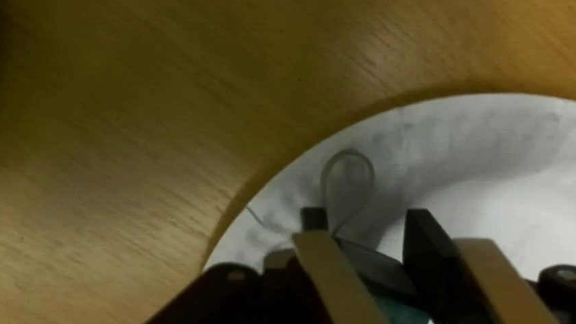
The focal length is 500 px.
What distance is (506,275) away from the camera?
0.122 meters

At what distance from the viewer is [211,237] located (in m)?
0.197

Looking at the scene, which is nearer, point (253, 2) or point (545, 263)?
point (253, 2)

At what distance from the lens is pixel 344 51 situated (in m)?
0.175

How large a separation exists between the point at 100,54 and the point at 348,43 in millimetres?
86

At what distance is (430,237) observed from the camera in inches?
5.81

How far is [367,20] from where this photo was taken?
0.172 metres

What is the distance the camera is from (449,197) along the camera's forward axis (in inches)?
7.28

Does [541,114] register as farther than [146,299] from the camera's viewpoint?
No

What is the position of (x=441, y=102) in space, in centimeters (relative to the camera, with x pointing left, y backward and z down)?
(-5.2, -17.3, -2.0)

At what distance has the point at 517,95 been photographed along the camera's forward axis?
0.174 metres

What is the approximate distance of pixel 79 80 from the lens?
17.6 centimetres

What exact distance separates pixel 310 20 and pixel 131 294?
0.429 feet

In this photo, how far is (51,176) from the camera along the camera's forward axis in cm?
18.7

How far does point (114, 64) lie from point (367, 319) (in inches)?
5.01

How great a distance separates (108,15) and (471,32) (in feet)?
0.407

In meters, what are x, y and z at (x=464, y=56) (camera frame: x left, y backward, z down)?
(-0.062, -0.176, -0.037)

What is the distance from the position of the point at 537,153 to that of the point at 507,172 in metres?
0.012

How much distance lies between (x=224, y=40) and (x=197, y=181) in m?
0.054

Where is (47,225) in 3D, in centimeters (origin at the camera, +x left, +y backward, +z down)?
(9.4, -19.4, 2.5)
